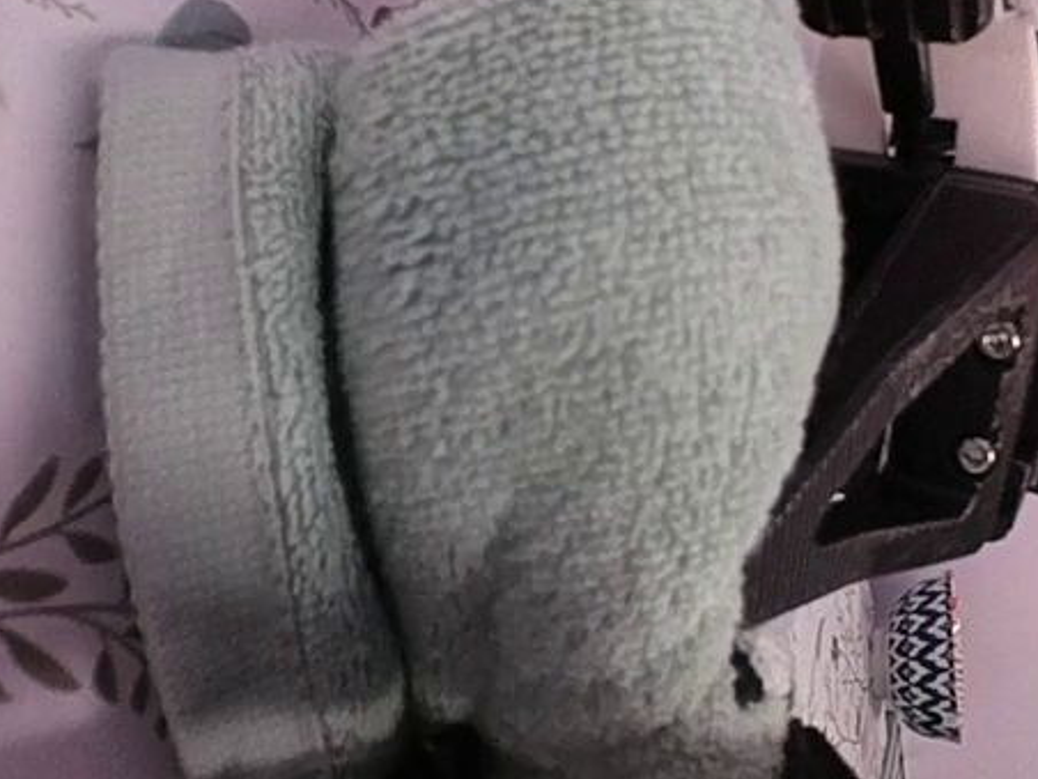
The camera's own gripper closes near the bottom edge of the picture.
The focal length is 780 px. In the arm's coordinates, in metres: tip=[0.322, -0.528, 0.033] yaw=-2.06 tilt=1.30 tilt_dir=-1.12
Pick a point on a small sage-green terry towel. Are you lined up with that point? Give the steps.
Small sage-green terry towel: at (483, 272)
Spot straight below the gripper: (445, 749)
Gap right in the image: about -0.051 m (as if seen from straight overhead; perspective puts the point's pixel right of the landing spot)
Gap up in the image: about 0.042 m
Image right, in the arm's axes = (cos(yaw), sin(yaw)) = (cos(-2.06), sin(-2.06)) = (-0.470, -0.883)
Image up, in the arm's axes = (-sin(yaw), cos(yaw)) = (0.883, -0.470)
Move = gap right * image right + gap up * image up = -0.051 * (-0.470, -0.883) + 0.042 * (0.883, -0.470) = (0.061, 0.025) m
New position = tip + move = (0.322, -0.528) + (0.061, 0.025) = (0.383, -0.503) m
Distance to move = sqrt(0.061^2 + 0.025^2) = 0.066 m
Lined up (within 0.02 m)? 0.066 >= 0.02, so no
